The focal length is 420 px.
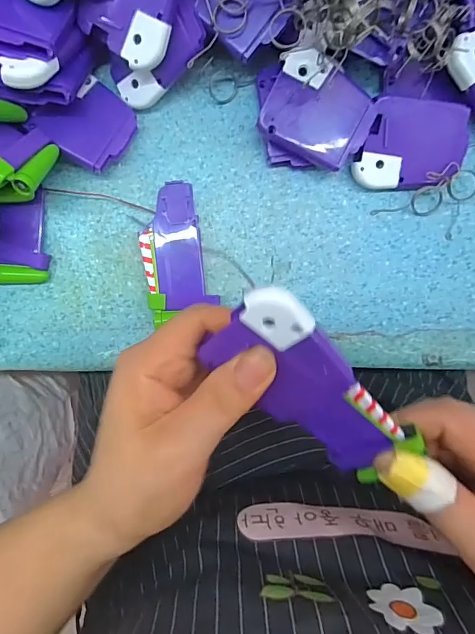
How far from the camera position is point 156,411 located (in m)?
0.183

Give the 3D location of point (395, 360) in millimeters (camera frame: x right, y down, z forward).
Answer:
(100, 27, 281)

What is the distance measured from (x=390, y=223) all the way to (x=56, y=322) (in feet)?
0.732

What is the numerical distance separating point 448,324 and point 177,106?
220 millimetres

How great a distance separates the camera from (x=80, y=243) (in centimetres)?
25.8

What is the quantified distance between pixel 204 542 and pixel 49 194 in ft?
0.792

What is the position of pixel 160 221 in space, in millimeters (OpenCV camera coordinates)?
(-49, -61, 255)

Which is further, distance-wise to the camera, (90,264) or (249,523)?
(249,523)

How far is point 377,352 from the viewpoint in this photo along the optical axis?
0.916 ft

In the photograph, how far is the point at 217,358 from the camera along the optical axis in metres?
0.188

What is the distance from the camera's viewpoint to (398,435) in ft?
0.685

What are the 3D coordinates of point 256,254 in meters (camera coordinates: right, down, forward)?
(0.011, -0.041, 0.267)

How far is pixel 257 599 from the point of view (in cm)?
21.5

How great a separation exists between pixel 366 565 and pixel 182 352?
17.5 cm

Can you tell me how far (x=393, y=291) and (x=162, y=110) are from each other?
18.7 centimetres

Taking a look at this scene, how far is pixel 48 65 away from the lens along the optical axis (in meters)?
0.203

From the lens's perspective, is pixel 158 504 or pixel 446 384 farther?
pixel 446 384

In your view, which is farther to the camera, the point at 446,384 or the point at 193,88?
the point at 446,384

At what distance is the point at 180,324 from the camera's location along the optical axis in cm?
18.9

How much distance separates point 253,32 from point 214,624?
0.992 ft

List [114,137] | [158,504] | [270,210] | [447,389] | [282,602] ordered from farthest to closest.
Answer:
1. [447,389]
2. [270,210]
3. [114,137]
4. [282,602]
5. [158,504]

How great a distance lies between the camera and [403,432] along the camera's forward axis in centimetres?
20.9

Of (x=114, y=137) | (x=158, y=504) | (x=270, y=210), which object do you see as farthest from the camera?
(x=270, y=210)
